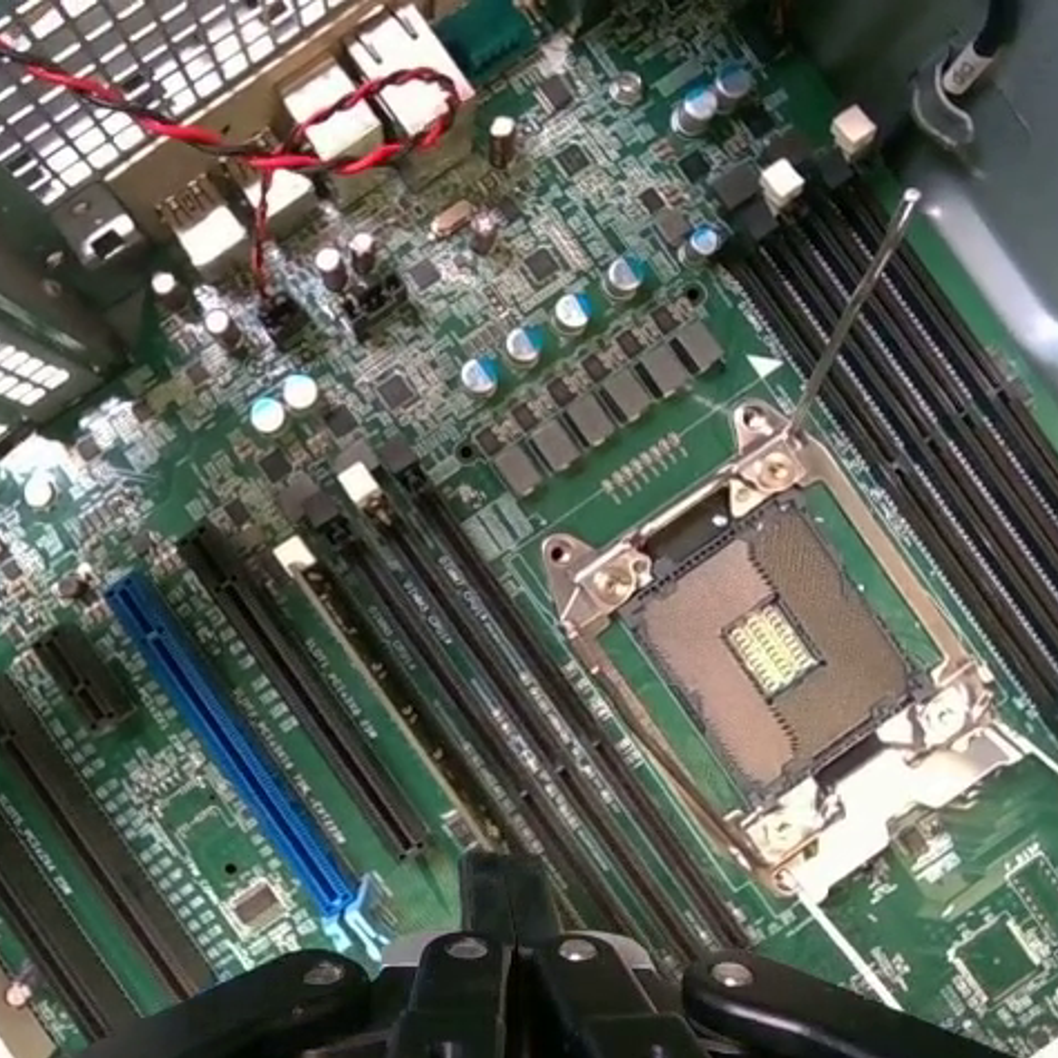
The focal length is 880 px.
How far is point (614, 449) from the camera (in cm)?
21.0
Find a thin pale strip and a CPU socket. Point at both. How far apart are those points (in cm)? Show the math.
Thin pale strip: pixel (391, 704), depth ≈ 20.4 cm
CPU socket: pixel (784, 650), depth ≈ 20.9 cm
Difference in the image plane ≈ 9.4 cm
Depth difference = 20.9 - 20.4 = 0.5 cm
Total distance = sqrt(difference in the image plane^2 + depth difference^2) = sqrt(9.4^2 + 0.5^2) = 9.4 cm
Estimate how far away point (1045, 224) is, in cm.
19.0
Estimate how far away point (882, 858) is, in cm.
20.9
